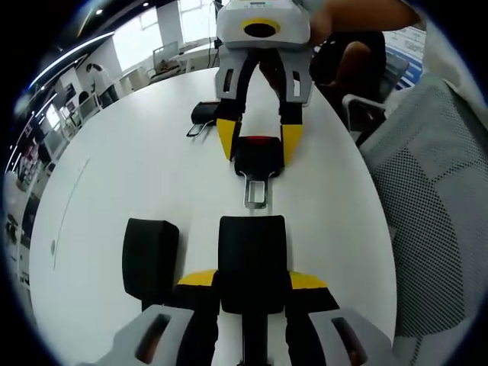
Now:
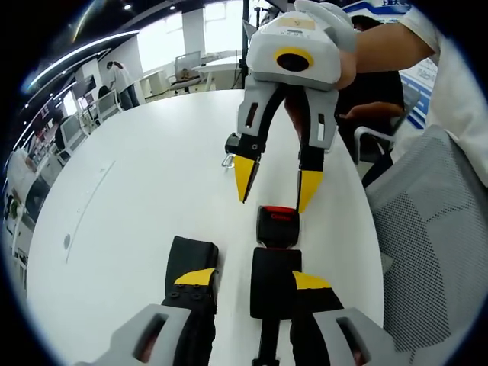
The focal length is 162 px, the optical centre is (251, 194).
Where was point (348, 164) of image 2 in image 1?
[335, 121]
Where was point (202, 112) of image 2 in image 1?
[174, 92]
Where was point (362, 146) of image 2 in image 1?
[351, 116]
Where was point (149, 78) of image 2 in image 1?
[128, 75]
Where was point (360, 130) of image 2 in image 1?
[347, 98]
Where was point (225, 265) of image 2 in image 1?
[191, 247]
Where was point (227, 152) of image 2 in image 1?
[194, 122]
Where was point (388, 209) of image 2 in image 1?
[388, 168]
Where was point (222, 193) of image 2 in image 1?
[188, 164]
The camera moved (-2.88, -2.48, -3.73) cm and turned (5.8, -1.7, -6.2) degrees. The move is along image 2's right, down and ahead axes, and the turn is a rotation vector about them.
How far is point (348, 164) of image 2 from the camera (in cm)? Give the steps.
Same point in image 1: (335, 121)
Lens distortion: too large to triangulate
Depth: about 27.7 cm
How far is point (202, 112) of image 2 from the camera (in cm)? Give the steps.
Same point in image 1: (174, 92)
Lens distortion: too large to triangulate
Depth: about 41.8 cm
